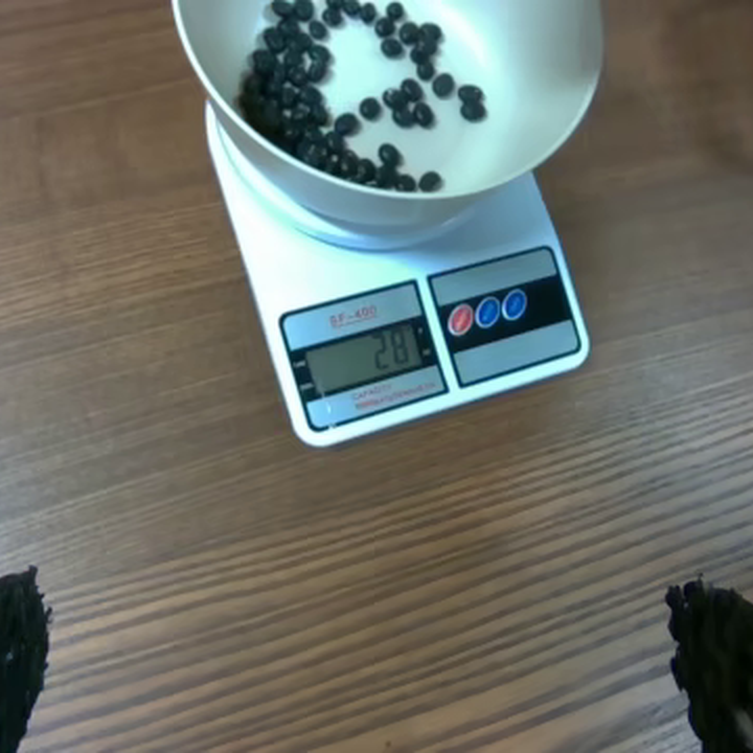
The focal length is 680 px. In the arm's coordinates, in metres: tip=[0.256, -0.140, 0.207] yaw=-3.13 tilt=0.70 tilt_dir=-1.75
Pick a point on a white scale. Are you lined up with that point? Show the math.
White scale: at (419, 323)
Where the gripper would land, going straight down: (296, 560)
Gap right in the image ~ 0.053 m
Gap up in the image ~ 0.108 m
Image right, in the arm's axes = (cos(yaw), sin(yaw)) = (cos(-3.13), sin(-3.13)) = (-1.000, -0.012)
Image up, in the arm's axes = (-sin(yaw), cos(yaw)) = (0.012, -1.000)
Move = gap right * image right + gap up * image up = 0.053 * (-1.000, -0.012) + 0.108 * (0.012, -1.000) = (-0.052, -0.109) m
Goal = tip + move = (0.256, -0.140) + (-0.052, -0.109) = (0.204, -0.249) m
Length of the move = sqrt((-0.052)**2 + (-0.109)**2) = 0.121 m
Lined up (within 0.02 m)? 0.121 >= 0.02, so no
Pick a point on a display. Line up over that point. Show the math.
Display: at (371, 356)
Where the gripper would land, going straight down: (296, 560)
Gap right in the image ~ 0.030 m
Gap up in the image ~ 0.091 m
Image right, in the arm's axes = (cos(yaw), sin(yaw)) = (cos(-3.13), sin(-3.13)) = (-1.000, -0.012)
Image up, in the arm's axes = (-sin(yaw), cos(yaw)) = (0.012, -1.000)
Move = gap right * image right + gap up * image up = 0.030 * (-1.000, -0.012) + 0.091 * (0.012, -1.000) = (-0.029, -0.091) m
Goal = tip + move = (0.256, -0.140) + (-0.029, -0.091) = (0.227, -0.231) m
Length of the move = sqrt((-0.029)**2 + (-0.091)**2) = 0.096 m
Lined up before the move (within 0.02 m)? 0.096 >= 0.02, so no
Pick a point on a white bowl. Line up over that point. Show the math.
White bowl: at (521, 49)
Where the gripper would land, going straight down: (296, 560)
Gap right in the image ~ 0.092 m
Gap up in the image ~ 0.228 m
Image right, in the arm's axes = (cos(yaw), sin(yaw)) = (cos(-3.13), sin(-3.13)) = (-1.000, -0.012)
Image up, in the arm's axes = (-sin(yaw), cos(yaw)) = (0.012, -1.000)
Move = gap right * image right + gap up * image up = 0.092 * (-1.000, -0.012) + 0.228 * (0.012, -1.000) = (-0.089, -0.229) m
Goal = tip + move = (0.256, -0.140) + (-0.089, -0.229) = (0.167, -0.369) m
Length of the move = sqrt((-0.089)**2 + (-0.229)**2) = 0.246 m
Lined up before the move (within 0.02 m)? 0.246 >= 0.02, so no
